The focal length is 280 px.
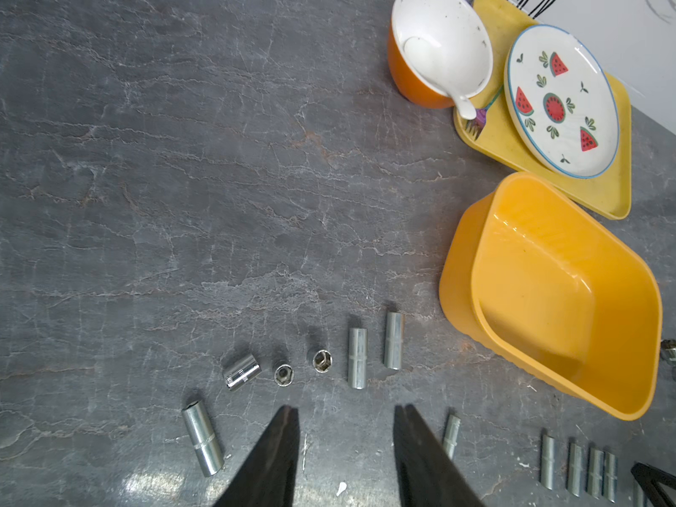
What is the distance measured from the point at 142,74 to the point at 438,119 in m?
0.296

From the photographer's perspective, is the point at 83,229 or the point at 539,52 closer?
the point at 83,229

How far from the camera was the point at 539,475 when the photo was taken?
298 mm

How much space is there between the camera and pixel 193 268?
0.765 feet

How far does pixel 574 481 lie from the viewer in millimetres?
303

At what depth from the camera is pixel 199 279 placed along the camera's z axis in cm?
23.3

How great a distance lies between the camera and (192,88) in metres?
0.255

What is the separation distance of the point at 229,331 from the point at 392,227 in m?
0.178

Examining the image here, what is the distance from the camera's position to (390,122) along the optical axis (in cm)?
31.2

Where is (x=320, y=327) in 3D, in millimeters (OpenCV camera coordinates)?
(-15, 62, 255)

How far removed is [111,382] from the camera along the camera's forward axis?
206 mm

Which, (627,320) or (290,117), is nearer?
(290,117)

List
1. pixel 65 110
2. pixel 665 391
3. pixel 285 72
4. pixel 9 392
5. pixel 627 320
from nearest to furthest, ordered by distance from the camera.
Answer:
pixel 9 392 < pixel 65 110 < pixel 285 72 < pixel 627 320 < pixel 665 391

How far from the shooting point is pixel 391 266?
0.285 m

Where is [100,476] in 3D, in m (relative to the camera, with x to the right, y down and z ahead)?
(-0.162, 0.143, 0.196)

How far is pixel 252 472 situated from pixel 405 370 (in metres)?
0.232

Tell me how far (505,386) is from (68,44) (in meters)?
0.497
